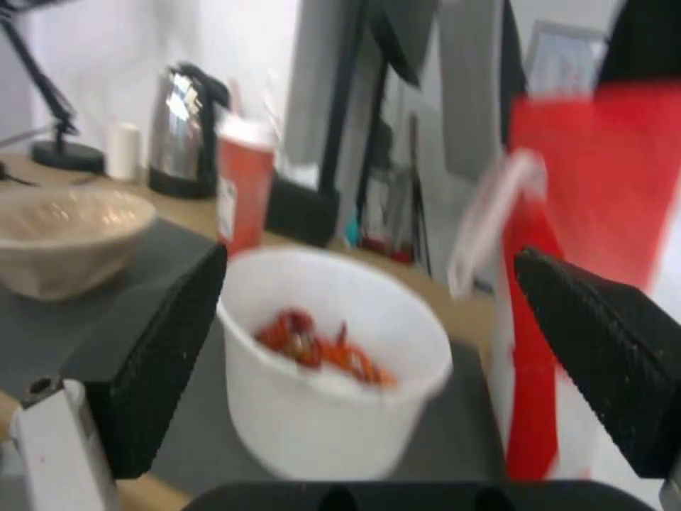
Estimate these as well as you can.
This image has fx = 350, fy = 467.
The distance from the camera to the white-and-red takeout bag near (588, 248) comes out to 0.25 meters.
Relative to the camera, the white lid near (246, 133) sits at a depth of 0.46 meters.
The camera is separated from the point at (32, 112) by 1.08 meters.
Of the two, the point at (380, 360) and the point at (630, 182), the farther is the point at (380, 360).
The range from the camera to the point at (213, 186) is 0.89 meters.
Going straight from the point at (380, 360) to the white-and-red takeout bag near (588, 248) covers 0.24 meters.
